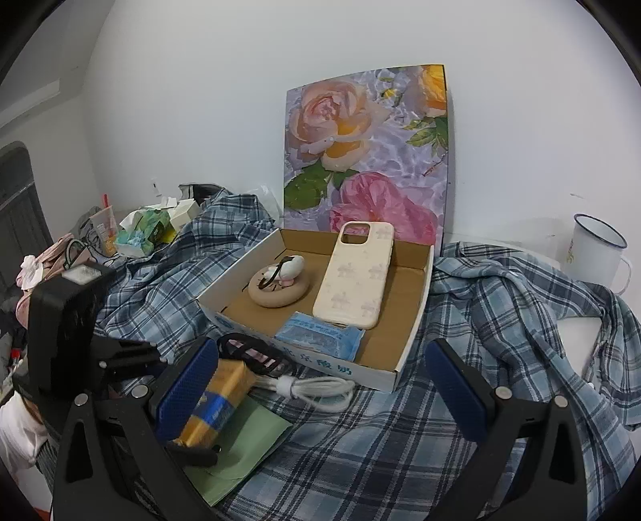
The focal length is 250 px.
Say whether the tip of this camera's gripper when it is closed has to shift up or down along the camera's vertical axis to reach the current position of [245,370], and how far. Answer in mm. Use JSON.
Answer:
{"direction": "down", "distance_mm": 43}

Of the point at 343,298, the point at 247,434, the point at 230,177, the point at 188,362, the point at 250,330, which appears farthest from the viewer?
the point at 230,177

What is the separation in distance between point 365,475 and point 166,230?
0.623 m

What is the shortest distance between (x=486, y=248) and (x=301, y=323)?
0.884ft

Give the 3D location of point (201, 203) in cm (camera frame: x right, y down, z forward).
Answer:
(-32.2, -17.6, 60.1)

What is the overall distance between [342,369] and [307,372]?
4.6 cm

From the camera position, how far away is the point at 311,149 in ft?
1.309

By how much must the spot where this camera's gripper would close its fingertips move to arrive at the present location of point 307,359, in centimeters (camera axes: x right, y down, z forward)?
(-1.2, 4.5, 7.8)

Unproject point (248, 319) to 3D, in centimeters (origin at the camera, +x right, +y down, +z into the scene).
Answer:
(-8.8, 6.3, 29.0)

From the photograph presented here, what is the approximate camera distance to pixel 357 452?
0.141 metres

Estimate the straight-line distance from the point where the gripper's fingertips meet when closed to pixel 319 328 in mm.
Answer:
89

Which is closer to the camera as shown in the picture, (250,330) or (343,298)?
(250,330)

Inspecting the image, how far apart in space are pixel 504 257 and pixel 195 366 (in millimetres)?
331

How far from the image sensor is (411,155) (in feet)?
1.000

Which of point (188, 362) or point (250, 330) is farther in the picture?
point (250, 330)

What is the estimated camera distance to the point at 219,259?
41.1 centimetres

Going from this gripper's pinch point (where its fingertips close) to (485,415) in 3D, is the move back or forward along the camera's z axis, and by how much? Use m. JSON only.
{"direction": "back", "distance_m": 0.075}

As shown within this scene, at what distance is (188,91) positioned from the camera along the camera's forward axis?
53.3 cm

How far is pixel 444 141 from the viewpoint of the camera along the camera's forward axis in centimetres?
27.1

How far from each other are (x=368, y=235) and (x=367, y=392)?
7.51 inches

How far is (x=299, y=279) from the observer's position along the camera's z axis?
0.307 m

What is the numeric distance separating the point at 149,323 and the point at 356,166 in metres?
0.404

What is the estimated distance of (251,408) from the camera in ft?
0.563

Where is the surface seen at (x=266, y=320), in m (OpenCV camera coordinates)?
(-0.063, 0.062, 0.285)

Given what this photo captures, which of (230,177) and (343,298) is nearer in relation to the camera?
(343,298)

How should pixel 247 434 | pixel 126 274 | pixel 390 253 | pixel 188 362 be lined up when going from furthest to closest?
pixel 126 274 → pixel 390 253 → pixel 247 434 → pixel 188 362

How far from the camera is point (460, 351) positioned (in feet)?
0.630
